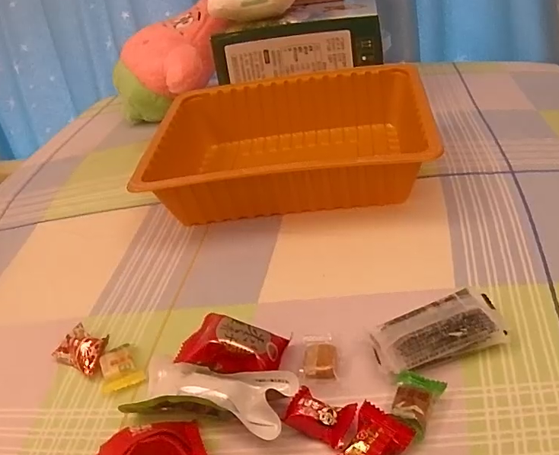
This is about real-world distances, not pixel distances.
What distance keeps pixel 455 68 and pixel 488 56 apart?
6.42 inches

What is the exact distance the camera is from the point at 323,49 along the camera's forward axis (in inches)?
26.33

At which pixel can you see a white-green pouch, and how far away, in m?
[208, 392], 0.322 m

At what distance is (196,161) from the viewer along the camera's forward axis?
2.070 ft

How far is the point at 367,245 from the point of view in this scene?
46.2cm

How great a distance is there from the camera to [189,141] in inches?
24.64

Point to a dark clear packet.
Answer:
[440,332]

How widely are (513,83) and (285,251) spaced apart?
48.1 cm

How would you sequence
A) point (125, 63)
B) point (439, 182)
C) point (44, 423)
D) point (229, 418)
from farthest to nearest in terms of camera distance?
point (125, 63) → point (439, 182) → point (44, 423) → point (229, 418)

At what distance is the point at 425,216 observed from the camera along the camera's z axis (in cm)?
48.6

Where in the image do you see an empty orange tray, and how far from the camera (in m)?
[291, 198], 0.507 m

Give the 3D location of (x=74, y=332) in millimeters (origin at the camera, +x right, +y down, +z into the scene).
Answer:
(-160, 73, 414)

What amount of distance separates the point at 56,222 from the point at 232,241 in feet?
0.78

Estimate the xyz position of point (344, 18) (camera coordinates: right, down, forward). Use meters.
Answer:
(0.068, -0.252, 0.647)

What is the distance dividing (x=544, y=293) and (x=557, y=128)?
0.31 m

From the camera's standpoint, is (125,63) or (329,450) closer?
(329,450)

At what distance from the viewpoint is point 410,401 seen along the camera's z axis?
0.30 metres

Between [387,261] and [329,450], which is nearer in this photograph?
[329,450]

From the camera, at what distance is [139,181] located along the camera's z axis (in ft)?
1.63

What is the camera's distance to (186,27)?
0.80 meters
